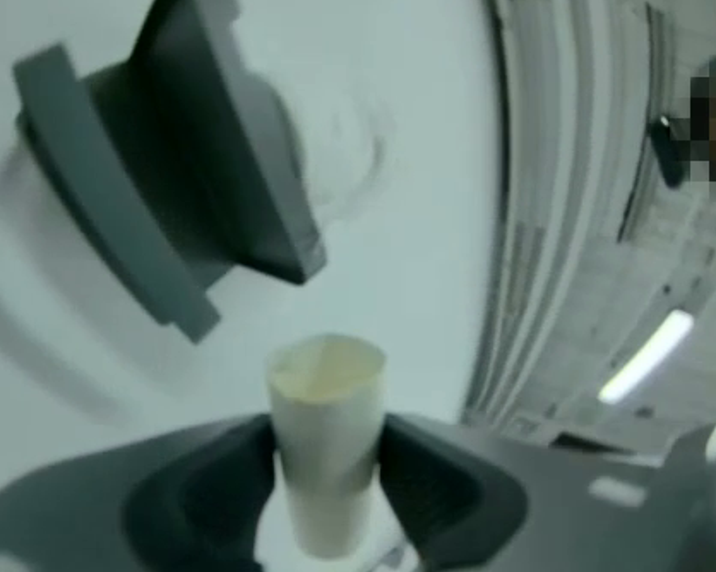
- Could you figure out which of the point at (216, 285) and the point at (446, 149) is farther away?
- the point at (446, 149)
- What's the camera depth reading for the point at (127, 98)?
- 101 mm
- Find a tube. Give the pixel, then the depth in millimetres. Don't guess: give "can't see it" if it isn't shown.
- (324, 417), 70 mm
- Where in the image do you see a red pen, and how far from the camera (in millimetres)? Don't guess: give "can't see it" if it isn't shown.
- can't see it
